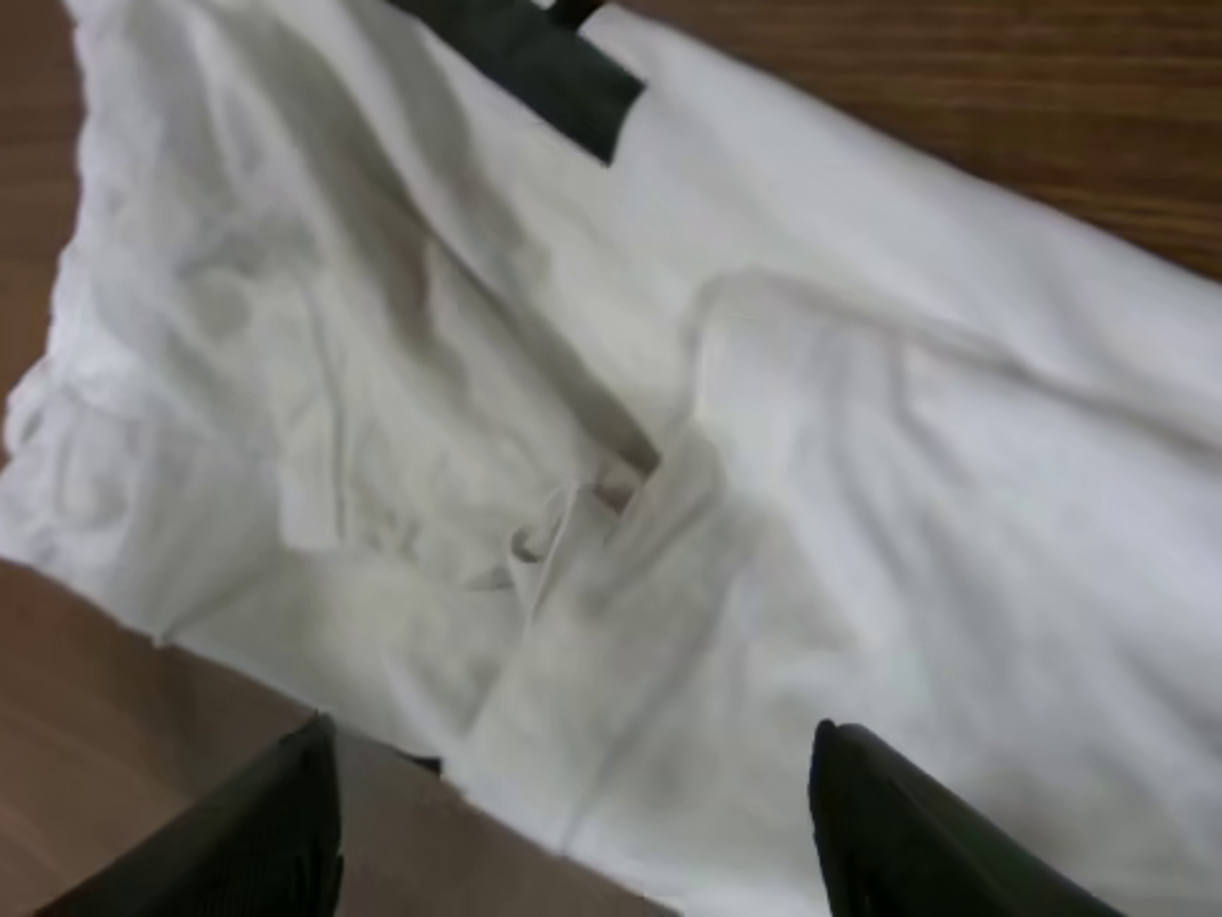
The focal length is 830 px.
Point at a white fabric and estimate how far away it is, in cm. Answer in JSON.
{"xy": [884, 510], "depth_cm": 17.5}
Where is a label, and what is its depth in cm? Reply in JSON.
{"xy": [528, 64], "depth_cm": 20.1}
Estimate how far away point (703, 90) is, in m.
0.185
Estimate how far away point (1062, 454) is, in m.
0.159
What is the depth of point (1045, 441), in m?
0.160
